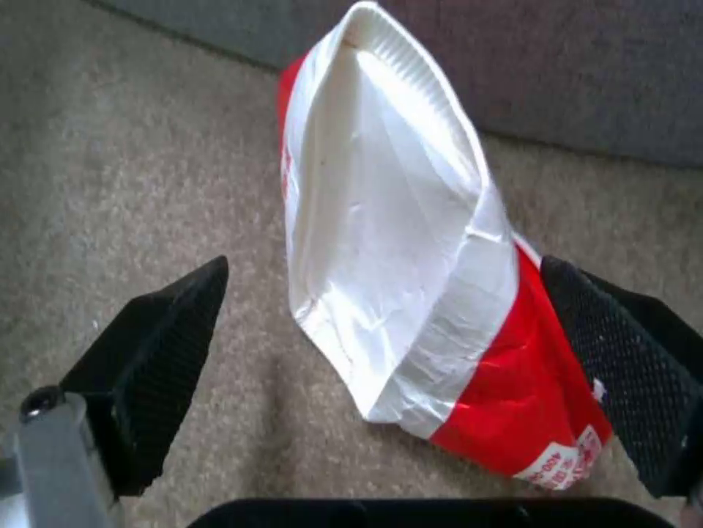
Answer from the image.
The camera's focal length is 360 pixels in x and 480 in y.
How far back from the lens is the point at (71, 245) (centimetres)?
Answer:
Roughly 17.5 cm.
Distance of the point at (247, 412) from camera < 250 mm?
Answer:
Yes.
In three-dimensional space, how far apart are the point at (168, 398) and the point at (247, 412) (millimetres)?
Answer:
Roughly 66 mm.
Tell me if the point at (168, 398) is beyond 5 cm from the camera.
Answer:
Yes.
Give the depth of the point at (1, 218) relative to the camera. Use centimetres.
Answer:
Roughly 18.1 cm.
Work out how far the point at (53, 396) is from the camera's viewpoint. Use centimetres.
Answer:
Roughly 6.6 cm.
